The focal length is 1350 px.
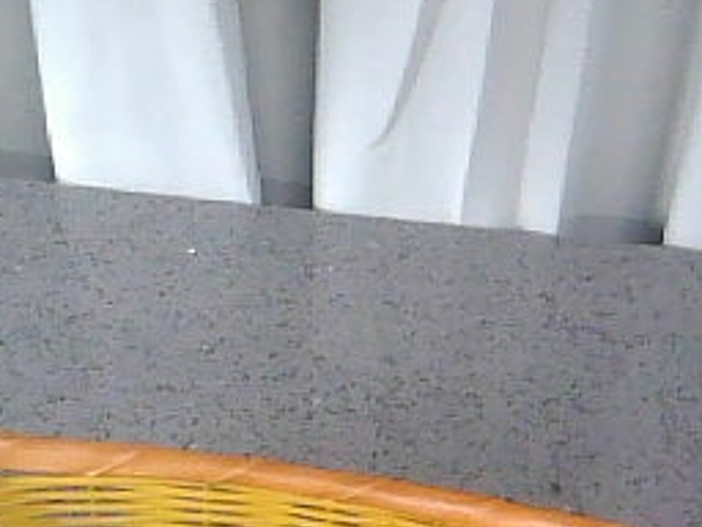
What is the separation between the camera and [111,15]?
0.63m

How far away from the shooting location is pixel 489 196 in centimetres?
68.9

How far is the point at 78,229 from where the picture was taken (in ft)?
2.26

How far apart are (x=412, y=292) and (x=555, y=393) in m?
0.09

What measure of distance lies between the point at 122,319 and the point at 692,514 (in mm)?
277

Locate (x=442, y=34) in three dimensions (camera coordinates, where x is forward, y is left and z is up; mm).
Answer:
(616, -42, 103)

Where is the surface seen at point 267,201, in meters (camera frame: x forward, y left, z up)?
(0.721, 0.044, 0.032)

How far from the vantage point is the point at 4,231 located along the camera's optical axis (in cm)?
68.4

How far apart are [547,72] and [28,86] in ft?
0.89

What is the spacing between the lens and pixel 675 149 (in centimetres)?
67.1

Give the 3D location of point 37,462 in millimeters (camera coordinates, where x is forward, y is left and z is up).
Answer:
(502, 114, -73)

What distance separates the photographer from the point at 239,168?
68.8 centimetres

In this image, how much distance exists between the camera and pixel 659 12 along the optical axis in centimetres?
63.0

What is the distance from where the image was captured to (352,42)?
2.060ft

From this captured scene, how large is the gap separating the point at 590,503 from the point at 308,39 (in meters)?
0.26

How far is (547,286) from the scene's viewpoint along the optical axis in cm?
67.0

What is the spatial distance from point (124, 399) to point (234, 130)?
143mm

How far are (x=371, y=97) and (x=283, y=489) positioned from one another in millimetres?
225
